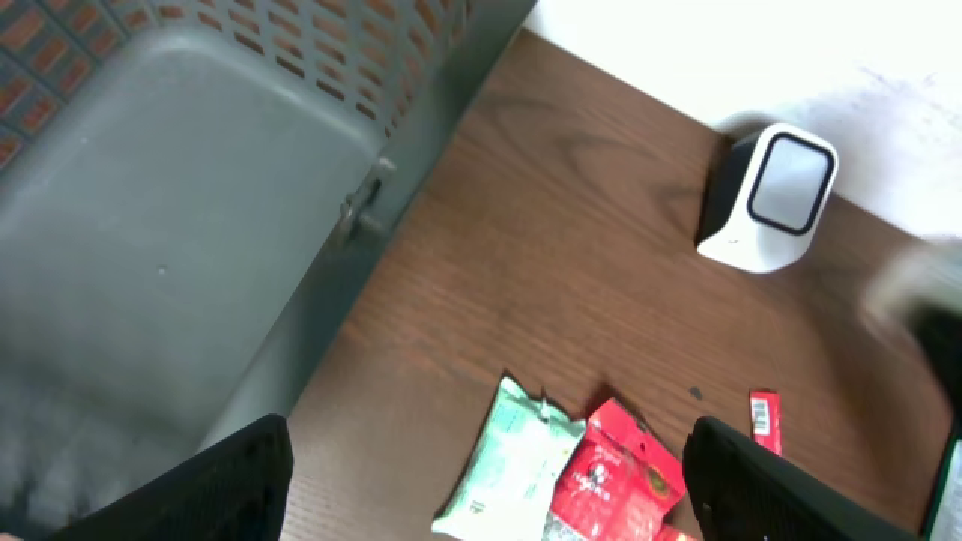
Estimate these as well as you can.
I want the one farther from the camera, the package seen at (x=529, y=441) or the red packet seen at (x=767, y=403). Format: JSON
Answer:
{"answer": "red packet"}
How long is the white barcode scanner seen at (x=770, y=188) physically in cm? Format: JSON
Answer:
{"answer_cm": 14.1}
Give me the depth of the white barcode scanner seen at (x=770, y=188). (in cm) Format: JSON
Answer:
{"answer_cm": 44.4}
